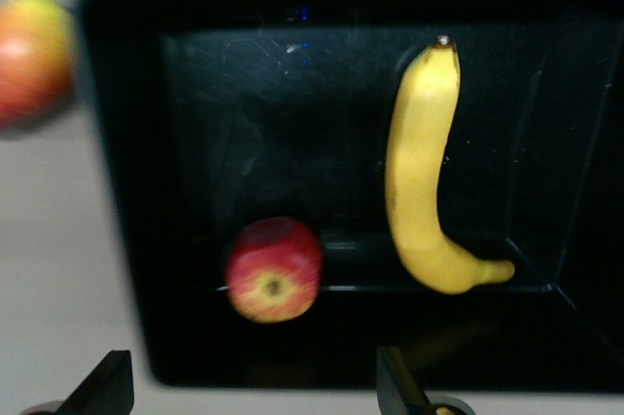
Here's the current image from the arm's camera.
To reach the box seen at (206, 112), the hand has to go left.
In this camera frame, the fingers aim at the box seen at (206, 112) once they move up.
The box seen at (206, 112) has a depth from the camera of 29.8cm.
